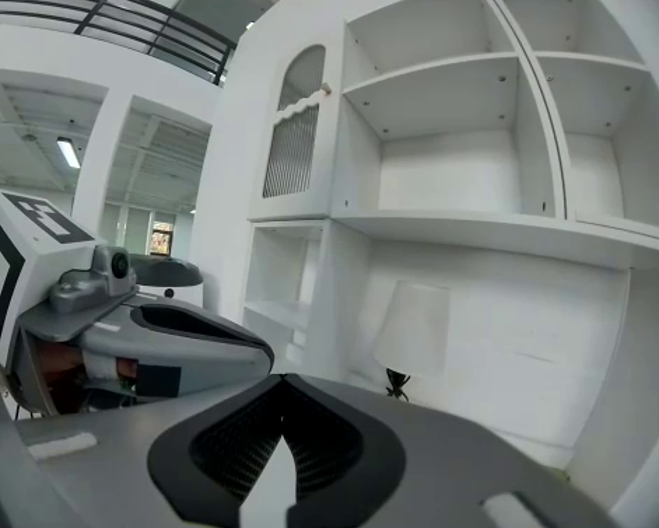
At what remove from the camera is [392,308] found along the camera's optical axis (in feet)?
1.445

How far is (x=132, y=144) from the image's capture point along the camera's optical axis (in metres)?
1.760

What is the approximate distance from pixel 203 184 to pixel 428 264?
174.4 centimetres

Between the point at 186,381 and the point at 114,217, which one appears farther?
the point at 114,217

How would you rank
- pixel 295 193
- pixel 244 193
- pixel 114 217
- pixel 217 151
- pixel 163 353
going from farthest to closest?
pixel 114 217, pixel 217 151, pixel 244 193, pixel 295 193, pixel 163 353

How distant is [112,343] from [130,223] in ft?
19.991

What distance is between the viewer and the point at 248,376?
10.0 centimetres

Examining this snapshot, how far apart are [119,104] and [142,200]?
12.995ft

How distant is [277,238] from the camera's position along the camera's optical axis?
26.44 inches

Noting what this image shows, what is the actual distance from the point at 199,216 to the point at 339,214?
1.512 m

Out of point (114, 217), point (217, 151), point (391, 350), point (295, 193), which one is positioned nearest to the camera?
point (391, 350)

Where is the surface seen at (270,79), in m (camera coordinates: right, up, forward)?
(-0.317, 1.180, 1.067)

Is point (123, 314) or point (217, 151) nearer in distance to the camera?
point (123, 314)

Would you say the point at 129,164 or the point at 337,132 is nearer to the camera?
the point at 337,132

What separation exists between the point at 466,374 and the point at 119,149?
4048 millimetres

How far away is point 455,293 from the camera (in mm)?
513

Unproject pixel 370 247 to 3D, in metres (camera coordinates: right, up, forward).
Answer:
(0.118, 0.049, 0.620)

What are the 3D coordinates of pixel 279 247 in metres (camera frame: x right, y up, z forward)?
(-0.165, 0.057, 0.682)

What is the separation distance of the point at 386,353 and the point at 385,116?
58.1cm

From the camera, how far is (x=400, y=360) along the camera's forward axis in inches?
15.21

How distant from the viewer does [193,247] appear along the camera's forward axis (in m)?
1.492

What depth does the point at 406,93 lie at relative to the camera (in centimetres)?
41.3

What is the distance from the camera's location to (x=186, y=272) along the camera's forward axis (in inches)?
37.70
